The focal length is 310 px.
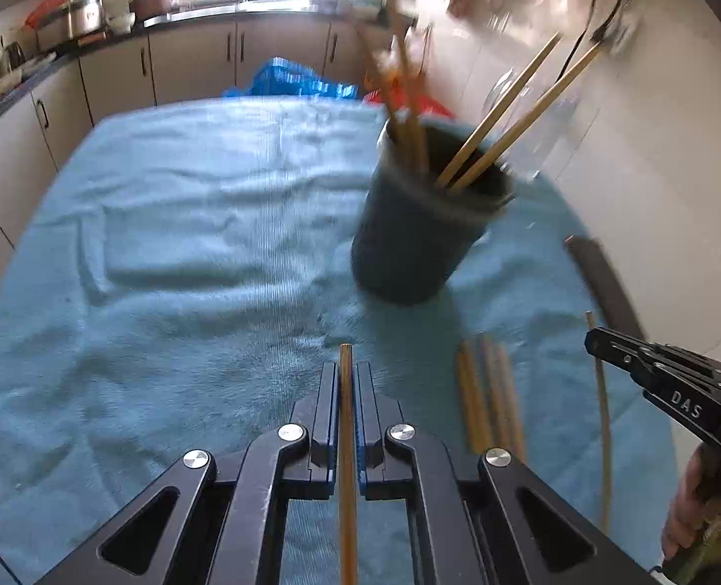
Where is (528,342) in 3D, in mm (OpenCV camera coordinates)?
(139, 42, 226)

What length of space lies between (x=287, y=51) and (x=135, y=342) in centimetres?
127.4

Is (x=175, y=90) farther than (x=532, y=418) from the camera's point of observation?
Yes

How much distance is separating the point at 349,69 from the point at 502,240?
3.938 ft

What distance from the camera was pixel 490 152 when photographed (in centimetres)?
16.3

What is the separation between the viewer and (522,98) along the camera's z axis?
0.322 m

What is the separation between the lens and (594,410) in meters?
0.202

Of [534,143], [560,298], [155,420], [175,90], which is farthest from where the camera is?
[175,90]

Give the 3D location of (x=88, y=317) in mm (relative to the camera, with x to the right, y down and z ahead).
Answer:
(-190, 18, 152)

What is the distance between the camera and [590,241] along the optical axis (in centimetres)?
33.2

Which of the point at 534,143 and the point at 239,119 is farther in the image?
the point at 534,143

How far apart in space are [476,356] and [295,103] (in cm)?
39.0

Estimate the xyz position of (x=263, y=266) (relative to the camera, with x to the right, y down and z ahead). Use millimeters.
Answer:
(-69, -19, 210)

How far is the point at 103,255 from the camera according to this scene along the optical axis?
0.591ft

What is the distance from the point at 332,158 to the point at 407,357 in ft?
0.721

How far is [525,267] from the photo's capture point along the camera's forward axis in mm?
276

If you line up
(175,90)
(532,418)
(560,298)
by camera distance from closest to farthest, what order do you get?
(532,418) → (560,298) → (175,90)

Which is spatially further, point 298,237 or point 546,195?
point 546,195

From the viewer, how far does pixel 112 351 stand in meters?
0.147

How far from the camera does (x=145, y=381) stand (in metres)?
0.145

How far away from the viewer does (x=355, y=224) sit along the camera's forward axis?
252 mm

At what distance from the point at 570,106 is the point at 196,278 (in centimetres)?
47.8

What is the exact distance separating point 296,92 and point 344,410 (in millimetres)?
729
